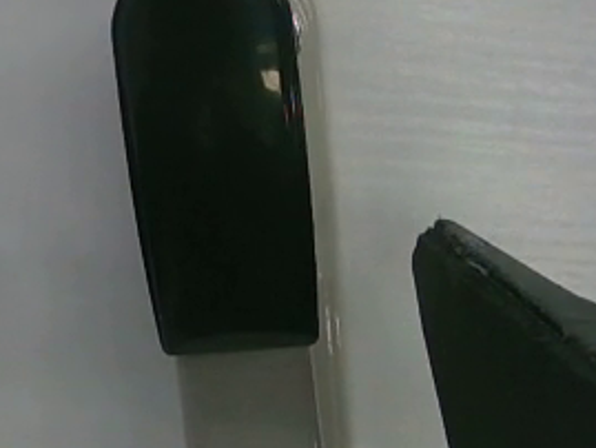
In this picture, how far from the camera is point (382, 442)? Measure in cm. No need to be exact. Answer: ~19 cm
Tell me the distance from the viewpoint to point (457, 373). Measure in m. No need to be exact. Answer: ~0.13 m
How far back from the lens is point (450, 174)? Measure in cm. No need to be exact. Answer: ~19 cm
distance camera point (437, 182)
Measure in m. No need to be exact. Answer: ~0.19 m
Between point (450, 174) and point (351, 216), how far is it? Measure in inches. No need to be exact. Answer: ~1 in
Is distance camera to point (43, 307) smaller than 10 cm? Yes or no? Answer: no
